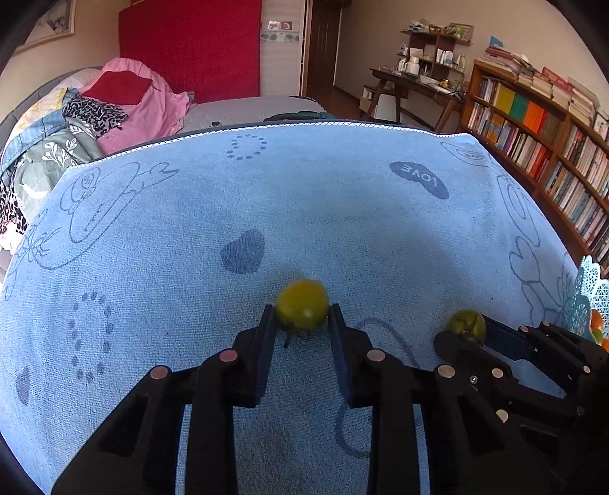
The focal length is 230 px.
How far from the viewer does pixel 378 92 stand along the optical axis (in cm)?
209.5

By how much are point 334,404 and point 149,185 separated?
0.246m

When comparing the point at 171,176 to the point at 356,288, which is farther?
the point at 171,176

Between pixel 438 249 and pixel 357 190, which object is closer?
pixel 438 249

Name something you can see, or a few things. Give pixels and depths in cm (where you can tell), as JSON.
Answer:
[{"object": "bookshelf", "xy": [540, 126]}, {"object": "blue towel", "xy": [342, 213], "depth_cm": 19.3}, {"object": "yellower tomato", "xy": [302, 308], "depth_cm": 11.2}]

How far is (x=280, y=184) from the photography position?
21.2cm

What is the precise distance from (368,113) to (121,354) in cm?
299.4

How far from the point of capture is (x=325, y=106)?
2945 mm

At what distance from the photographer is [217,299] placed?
0.440ft

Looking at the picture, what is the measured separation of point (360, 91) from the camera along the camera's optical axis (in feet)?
10.454

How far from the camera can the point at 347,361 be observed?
7.8cm

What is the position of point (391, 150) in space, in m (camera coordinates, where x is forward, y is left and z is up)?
(0.287, -0.124, 0.140)

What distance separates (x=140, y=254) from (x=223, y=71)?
2.893 m

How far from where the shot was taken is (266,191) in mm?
202

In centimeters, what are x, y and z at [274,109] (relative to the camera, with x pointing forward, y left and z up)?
(147.3, 20.0, 103.5)

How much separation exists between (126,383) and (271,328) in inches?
3.82

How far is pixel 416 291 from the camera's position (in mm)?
150

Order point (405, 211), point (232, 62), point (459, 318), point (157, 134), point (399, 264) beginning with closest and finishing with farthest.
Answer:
point (459, 318), point (399, 264), point (405, 211), point (157, 134), point (232, 62)
